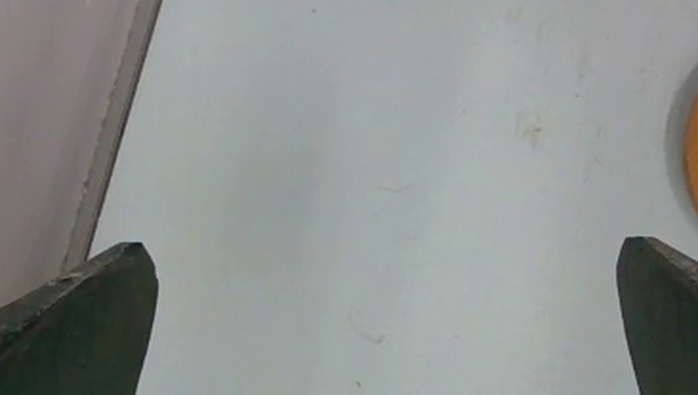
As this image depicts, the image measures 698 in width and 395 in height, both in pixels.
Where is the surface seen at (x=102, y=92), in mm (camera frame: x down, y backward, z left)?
(-48, -373, 111)

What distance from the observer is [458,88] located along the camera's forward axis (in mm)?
304

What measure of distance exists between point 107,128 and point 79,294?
263 millimetres

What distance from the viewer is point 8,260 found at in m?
0.361

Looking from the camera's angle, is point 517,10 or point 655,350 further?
point 517,10

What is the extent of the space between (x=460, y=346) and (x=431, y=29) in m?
0.119

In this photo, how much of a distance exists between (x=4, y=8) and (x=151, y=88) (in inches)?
2.58

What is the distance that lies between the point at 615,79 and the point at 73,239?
0.787 ft

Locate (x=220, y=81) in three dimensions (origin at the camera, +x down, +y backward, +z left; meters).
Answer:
(-0.048, -0.340, 0.053)

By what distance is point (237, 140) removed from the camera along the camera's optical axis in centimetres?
33.2

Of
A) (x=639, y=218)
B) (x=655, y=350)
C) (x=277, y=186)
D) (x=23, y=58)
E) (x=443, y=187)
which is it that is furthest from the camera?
(x=23, y=58)

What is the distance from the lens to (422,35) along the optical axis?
31.2cm

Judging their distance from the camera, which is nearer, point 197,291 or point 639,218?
point 639,218

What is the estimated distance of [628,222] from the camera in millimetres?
274

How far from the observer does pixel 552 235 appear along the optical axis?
282mm

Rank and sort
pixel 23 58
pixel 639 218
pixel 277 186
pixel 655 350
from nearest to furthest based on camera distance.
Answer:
pixel 655 350 < pixel 639 218 < pixel 277 186 < pixel 23 58

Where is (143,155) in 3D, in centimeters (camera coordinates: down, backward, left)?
(-1.8, -34.6, 8.5)

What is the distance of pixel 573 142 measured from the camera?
0.285 meters

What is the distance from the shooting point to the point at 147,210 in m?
0.341

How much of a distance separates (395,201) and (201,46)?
4.36 inches

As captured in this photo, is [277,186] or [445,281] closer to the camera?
[445,281]

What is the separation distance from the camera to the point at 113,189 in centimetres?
34.9

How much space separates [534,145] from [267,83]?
4.38 inches
